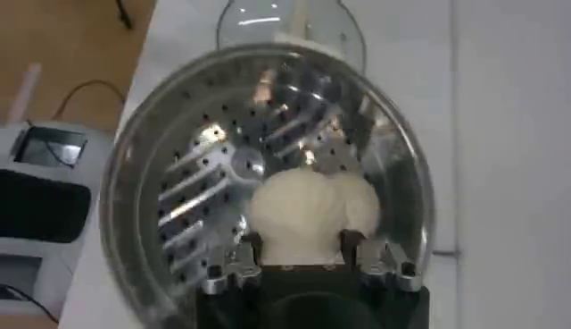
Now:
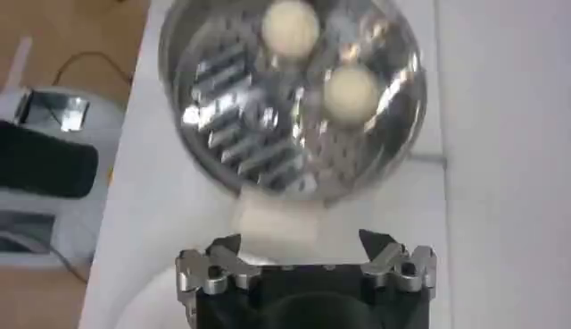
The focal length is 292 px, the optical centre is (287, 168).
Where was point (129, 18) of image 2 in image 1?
[137, 47]
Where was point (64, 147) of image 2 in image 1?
[55, 189]
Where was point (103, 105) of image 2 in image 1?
[100, 141]
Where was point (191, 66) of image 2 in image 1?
[158, 171]
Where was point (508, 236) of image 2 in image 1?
out of view
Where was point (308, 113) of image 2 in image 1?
hidden
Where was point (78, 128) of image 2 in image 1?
[74, 164]
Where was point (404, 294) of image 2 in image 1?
on the gripper
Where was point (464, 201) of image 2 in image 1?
[478, 301]
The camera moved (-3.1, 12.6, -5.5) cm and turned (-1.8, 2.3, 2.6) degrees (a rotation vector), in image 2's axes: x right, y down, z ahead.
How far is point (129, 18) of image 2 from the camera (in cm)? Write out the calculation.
Match in image 1: (137, 47)
Lens distortion: small
Corrected for the turn = (137, 47) rotated by (1.8, -2.3, -2.6) degrees = (114, 41)
Shift in y = 41 − 18 = 23 px
Pixels from centre = 41 − 168 = -127 px
Depth = (focal length × move down − pixels from centre × move ahead) / shift = (292 × 12.6 − (-127) × (-5.5)) / 23 = (3679.2 − 698.5) / 23 = 2980.7 / 23 = 129.6 cm
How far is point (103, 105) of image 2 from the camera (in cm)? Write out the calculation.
Match in image 1: (100, 141)
Lens distortion: small
Corrected for the turn = (100, 141) rotated by (1.8, -2.3, -2.6) degrees = (81, 140)
Shift in y = 140 − 105 = 35 px
Pixels from centre = 140 − 168 = -28 px
Depth = (focal length × move down − pixels from centre × move ahead) / shift = (292 × 12.6 − (-28) × (-5.5)) / 35 = (3679.2 − 154) / 35 = 3525.2 / 35 = 100.7 cm
